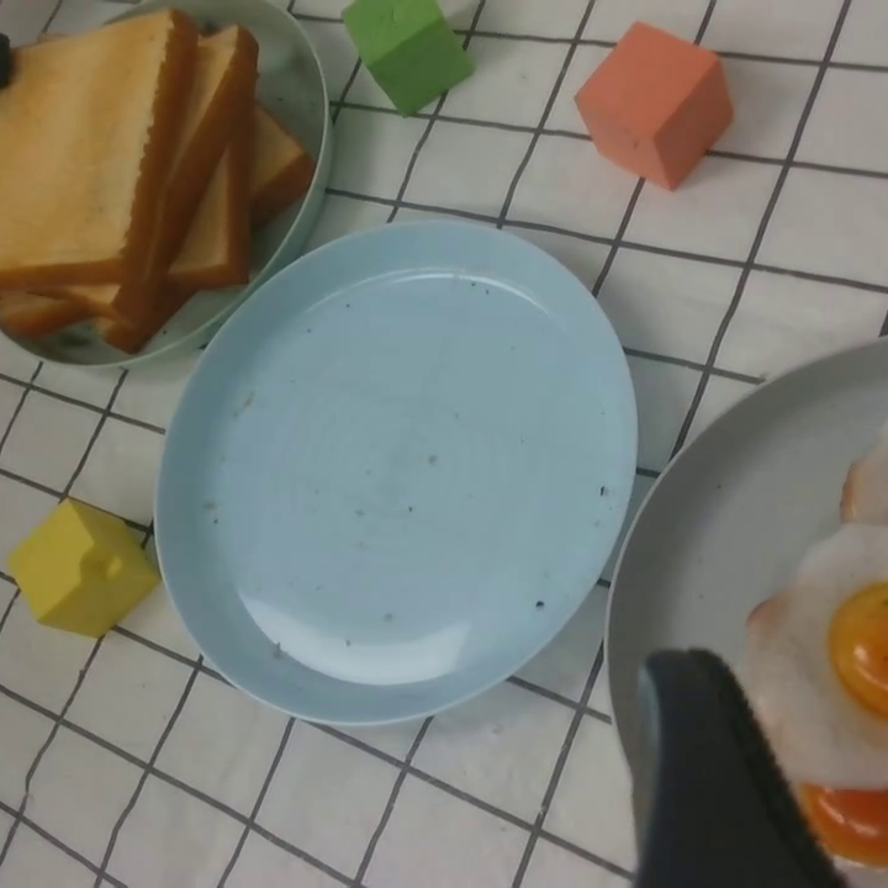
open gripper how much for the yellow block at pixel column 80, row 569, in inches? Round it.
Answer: ~2 inches
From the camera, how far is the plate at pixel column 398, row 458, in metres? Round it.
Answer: ~0.43 metres
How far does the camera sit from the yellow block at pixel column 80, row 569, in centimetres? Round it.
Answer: ~44 centimetres
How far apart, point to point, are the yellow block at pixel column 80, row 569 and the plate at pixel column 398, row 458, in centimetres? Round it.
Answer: ~13 centimetres
